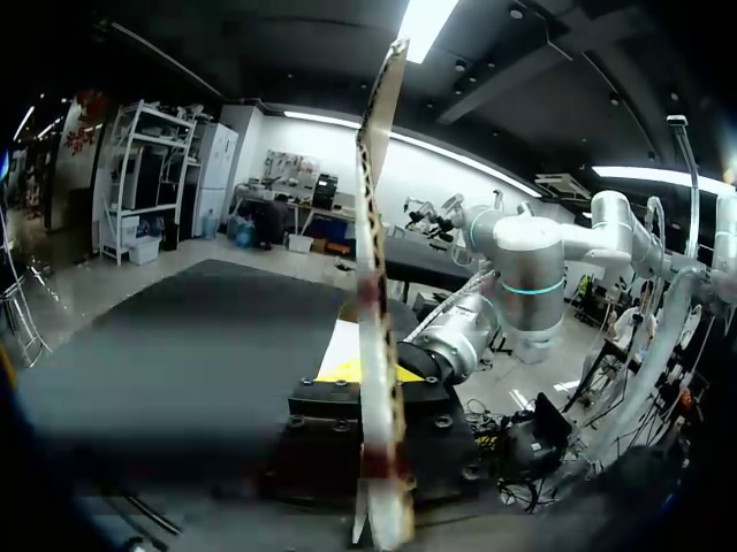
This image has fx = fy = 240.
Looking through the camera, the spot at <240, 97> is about 3469 millimetres away.
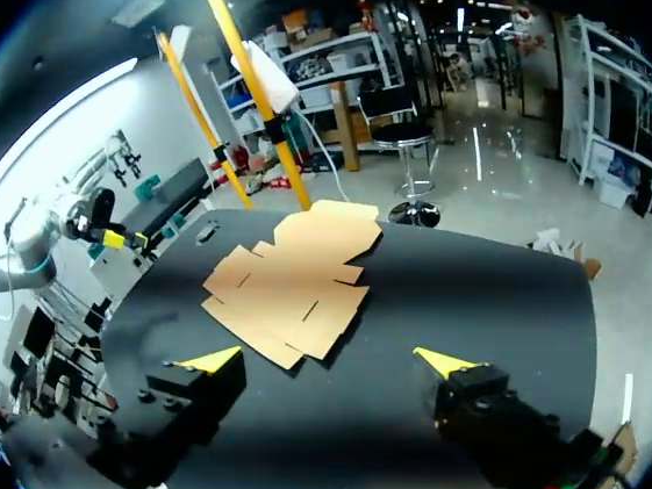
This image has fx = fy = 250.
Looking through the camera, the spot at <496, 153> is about 2065 millimetres away.
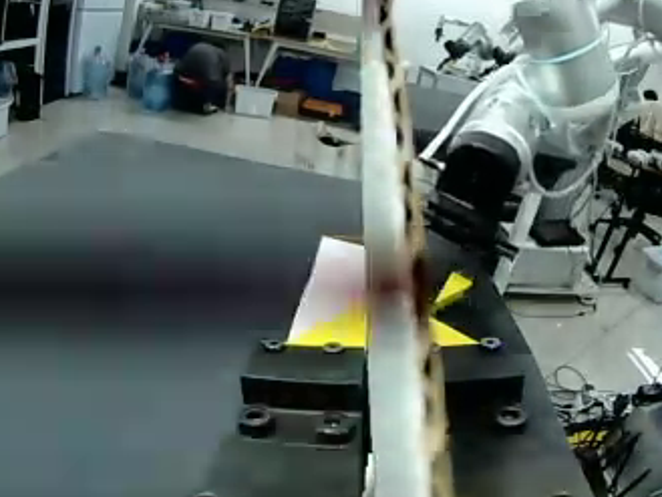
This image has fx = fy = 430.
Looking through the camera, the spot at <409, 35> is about 4248 millimetres away.
